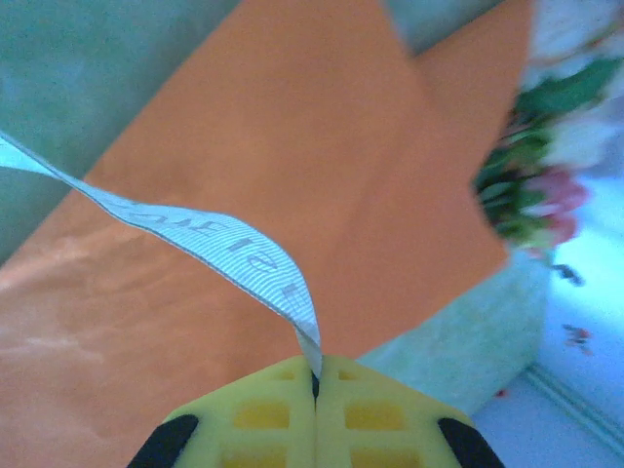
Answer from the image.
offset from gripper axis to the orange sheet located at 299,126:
0.4in left, 1.1in up.
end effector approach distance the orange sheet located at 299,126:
4.7in.
